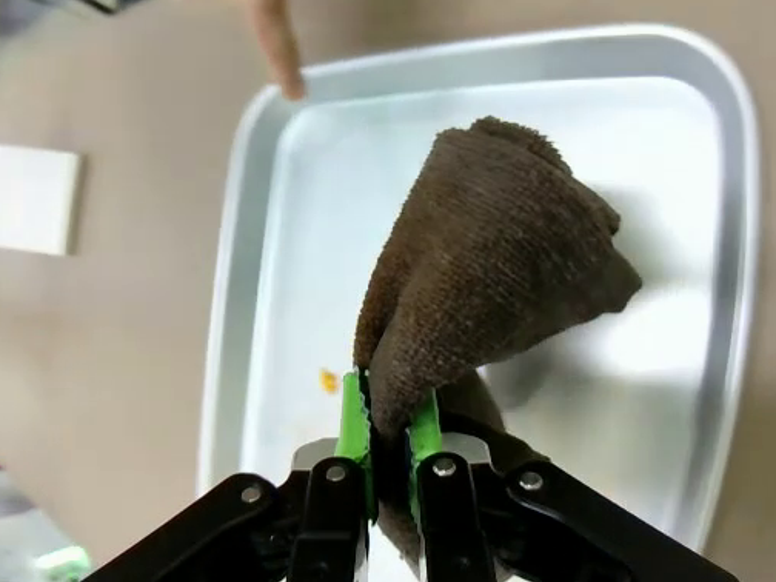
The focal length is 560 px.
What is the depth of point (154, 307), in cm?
43.2
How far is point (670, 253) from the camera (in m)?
0.227
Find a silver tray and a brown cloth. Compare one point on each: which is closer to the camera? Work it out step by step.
Silver tray: at (625, 398), depth ≈ 23.1 cm
Brown cloth: at (499, 257), depth ≈ 11.3 cm
Depths: 11.3 < 23.1
Closer: brown cloth
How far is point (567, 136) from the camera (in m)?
0.260
